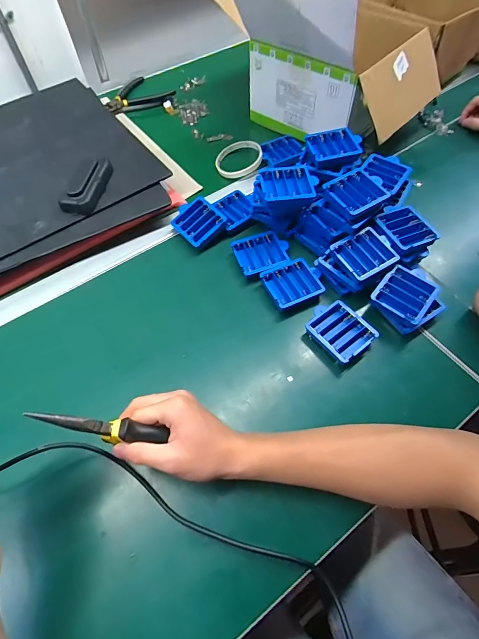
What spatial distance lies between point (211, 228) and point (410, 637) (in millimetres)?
569

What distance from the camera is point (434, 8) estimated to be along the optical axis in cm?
69.4

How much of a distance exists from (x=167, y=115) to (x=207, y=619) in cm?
79.6

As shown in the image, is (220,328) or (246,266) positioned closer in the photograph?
(220,328)

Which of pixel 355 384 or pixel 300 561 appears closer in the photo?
pixel 300 561

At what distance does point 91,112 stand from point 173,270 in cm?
37.4

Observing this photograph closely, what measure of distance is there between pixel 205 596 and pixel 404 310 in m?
0.368

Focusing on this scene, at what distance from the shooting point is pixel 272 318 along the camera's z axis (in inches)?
18.39

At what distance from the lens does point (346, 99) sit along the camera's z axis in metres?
0.545

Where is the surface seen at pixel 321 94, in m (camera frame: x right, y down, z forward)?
(0.131, -0.360, 0.563)

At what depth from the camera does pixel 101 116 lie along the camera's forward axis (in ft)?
2.057

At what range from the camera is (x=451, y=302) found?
1.531 ft

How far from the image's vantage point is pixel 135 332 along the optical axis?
456mm

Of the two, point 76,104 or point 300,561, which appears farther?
point 76,104

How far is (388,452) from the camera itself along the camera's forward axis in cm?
30.4

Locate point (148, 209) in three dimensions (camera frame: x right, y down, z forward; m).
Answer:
(-0.136, -0.165, 0.530)

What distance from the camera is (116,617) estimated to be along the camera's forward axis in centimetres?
31.9

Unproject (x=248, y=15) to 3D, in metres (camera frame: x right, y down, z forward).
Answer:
(0.014, -0.457, 0.530)

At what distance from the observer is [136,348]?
45.0 cm

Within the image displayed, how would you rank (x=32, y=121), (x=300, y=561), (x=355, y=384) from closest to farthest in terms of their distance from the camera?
(x=300, y=561), (x=355, y=384), (x=32, y=121)

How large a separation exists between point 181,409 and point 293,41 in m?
0.546

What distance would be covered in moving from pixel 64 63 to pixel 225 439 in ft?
3.653

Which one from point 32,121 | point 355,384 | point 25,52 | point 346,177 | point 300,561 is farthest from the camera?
point 25,52
